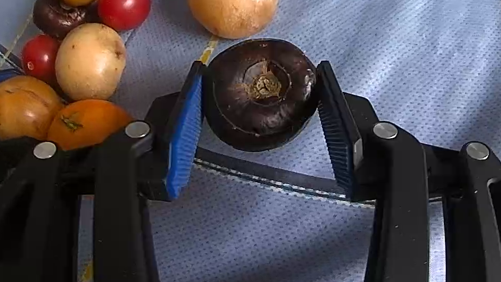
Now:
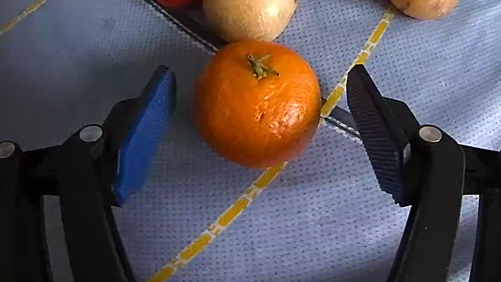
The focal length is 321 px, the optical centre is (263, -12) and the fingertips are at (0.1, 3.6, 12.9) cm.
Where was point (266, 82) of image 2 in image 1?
[76, 135]
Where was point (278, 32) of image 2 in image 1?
[109, 86]
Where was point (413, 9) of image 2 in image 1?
[223, 33]
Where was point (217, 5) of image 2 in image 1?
[59, 78]
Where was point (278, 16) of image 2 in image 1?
[102, 74]
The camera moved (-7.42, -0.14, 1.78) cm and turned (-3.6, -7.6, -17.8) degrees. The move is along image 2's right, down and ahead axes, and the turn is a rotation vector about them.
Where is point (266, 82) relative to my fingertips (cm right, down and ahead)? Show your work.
In image 1: (76, 135)
Lens distortion: too large to triangulate
Depth ≈ 9.7 cm
Right of the camera = (x - centre x) × depth / focal length = (266 - 263) × 9.7 / 321 = 0.1 cm
Down from the camera = (y - centre y) × depth / focal length = (82 - (-12)) × 9.7 / 321 = 2.8 cm
From the fingertips = (right, down, depth) - fingertips = (0.1, 2.8, 9.7) - (0.1, 3.6, 12.9) = (0.0, -0.8, -3.2) cm
Would closing now pinch that exact spot? maybe
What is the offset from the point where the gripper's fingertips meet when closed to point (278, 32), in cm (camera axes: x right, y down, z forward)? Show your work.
In image 1: (109, 86)
Lens distortion: too large to triangulate
Depth ≈ 13.6 cm
Right of the camera = (x - centre x) × depth / focal length = (278 - 263) × 13.6 / 321 = 0.6 cm
Down from the camera = (y - centre y) × depth / focal length = (32 - (-12)) × 13.6 / 321 = 1.9 cm
From the fingertips = (right, down, depth) - fingertips = (0.6, 1.9, 13.6) - (0.1, 3.6, 12.9) = (0.5, -1.7, 0.7) cm
Would closing now pinch that exact spot? maybe
